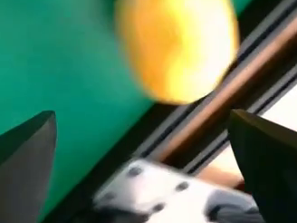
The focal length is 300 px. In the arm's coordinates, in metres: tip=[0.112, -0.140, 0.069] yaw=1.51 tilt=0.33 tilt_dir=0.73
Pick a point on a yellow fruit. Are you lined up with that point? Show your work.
Yellow fruit: pixel (177, 26)
Going straight down, the gripper lands at: (105, 30)
Gap right in the picture ≈ 0.025 m
Gap up in the picture ≈ 0.020 m
Picture right, in the arm's axes = (cos(yaw), sin(yaw)) = (cos(1.51), sin(1.51)) = (0.061, 0.998)
Picture up, in the arm's axes = (-sin(yaw), cos(yaw)) = (-0.998, 0.061)
Move = gap right * picture right + gap up * picture up = 0.025 * (0.061, 0.998) + 0.020 * (-0.998, 0.061) = (-0.018, 0.026) m
Goal = tip + move = (0.112, -0.140) + (-0.018, 0.026) = (0.094, -0.114) m
Length of the move = sqrt((-0.018)^2 + 0.026^2) = 0.032 m
Lined up (within 0.02 m)? 0.032 >= 0.02, so no
